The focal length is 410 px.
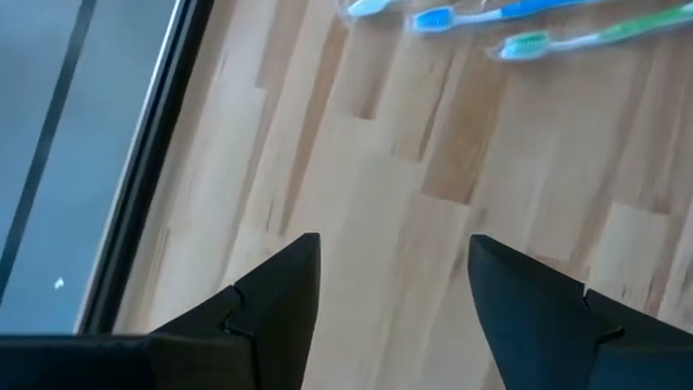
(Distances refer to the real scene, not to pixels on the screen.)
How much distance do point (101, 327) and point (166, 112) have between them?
204mm

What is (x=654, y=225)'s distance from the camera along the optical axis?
0.854ft

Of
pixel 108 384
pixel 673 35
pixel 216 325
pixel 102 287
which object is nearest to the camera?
pixel 108 384

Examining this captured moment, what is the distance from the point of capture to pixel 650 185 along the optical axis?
263 millimetres

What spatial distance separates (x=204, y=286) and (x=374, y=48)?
24.7 cm

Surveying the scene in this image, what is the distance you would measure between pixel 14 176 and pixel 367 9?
1936 mm

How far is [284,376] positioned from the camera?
0.077 meters

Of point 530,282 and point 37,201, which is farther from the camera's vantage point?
point 37,201

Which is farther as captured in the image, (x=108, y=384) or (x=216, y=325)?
(x=216, y=325)

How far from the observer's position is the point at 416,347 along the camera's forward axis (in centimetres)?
29.9

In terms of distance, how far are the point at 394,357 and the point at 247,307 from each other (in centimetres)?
26.2

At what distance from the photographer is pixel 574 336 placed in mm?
63

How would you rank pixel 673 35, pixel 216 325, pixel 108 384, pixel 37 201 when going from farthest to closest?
pixel 37 201
pixel 673 35
pixel 216 325
pixel 108 384

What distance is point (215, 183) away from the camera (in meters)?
0.362

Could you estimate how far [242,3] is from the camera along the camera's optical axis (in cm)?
37.0

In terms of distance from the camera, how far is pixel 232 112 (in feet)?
1.192

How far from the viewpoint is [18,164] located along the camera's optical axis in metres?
1.685

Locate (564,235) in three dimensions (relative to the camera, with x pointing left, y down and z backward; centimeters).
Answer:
(-15.0, 2.8, -27.6)

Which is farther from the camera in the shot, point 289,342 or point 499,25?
point 499,25

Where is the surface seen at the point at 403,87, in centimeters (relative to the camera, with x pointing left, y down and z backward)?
(-4.5, -8.5, -31.9)

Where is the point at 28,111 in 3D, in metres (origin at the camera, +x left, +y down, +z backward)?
(1.320, -0.347, -1.702)

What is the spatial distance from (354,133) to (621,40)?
7.94 inches

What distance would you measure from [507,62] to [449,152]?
3.11 inches
